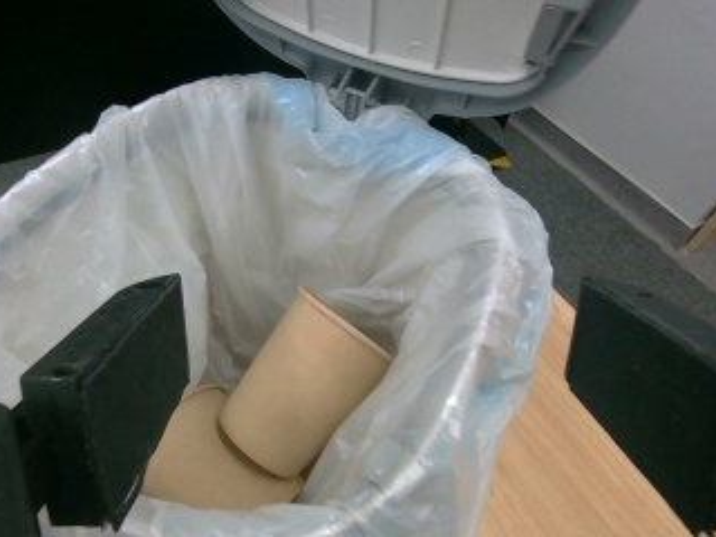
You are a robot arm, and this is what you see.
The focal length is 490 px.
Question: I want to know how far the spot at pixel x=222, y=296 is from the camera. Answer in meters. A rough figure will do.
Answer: The camera is 0.32 meters from the spot at pixel x=222, y=296.

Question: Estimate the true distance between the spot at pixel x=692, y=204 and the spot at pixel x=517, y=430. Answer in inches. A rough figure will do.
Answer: roughly 51 inches

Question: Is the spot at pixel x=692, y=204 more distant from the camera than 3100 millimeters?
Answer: No

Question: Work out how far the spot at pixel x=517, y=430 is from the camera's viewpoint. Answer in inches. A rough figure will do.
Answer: Around 16 inches.

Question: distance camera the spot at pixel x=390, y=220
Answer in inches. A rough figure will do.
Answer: Depth: 10 inches.

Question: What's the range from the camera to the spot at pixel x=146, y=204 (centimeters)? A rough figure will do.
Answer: That's 24 centimeters.

